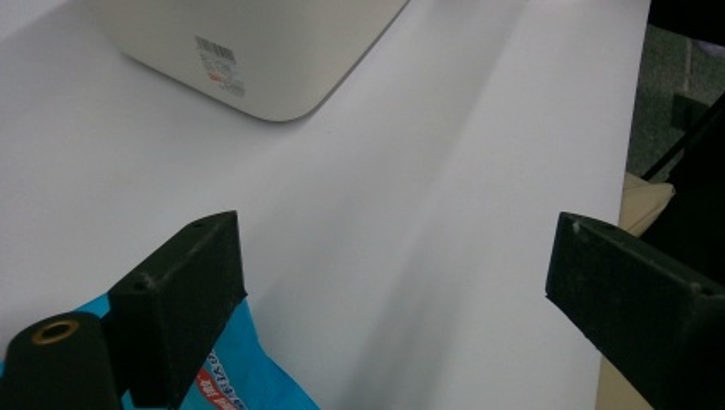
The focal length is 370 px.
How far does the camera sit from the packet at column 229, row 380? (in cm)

13.5 centimetres.

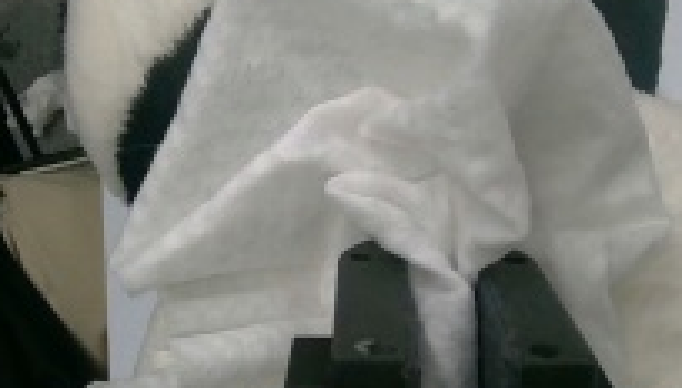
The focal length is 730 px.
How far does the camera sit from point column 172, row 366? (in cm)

10.9 centimetres.

